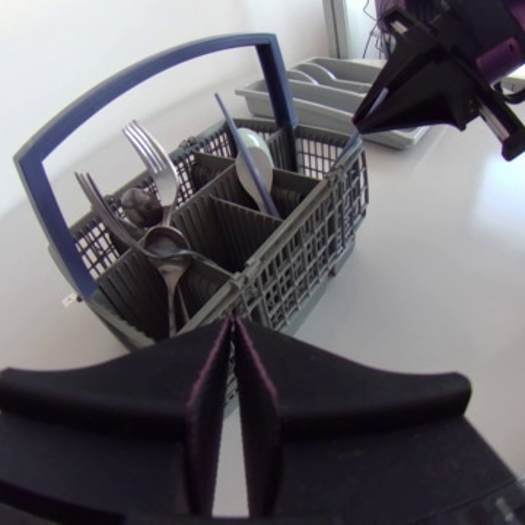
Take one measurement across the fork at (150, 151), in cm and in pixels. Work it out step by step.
Actual size ≈ 5.9 cm
Edges: (137, 121), (173, 206)
Apparent size = √((173 − 137)² + (206 − 121)²) = 92 px
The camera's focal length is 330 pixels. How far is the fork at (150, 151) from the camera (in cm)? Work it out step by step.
Depth = focal length × actual size ÷ apparent size = 330 × 5.9 ÷ 92 = 21.2 cm
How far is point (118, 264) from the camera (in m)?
0.19
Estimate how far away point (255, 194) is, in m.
0.25
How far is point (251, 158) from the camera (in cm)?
23.8
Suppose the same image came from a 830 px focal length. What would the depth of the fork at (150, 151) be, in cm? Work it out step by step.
Depth = focal length × actual size ÷ apparent size = 830 × 5.9 ÷ 92 = 53.2 cm
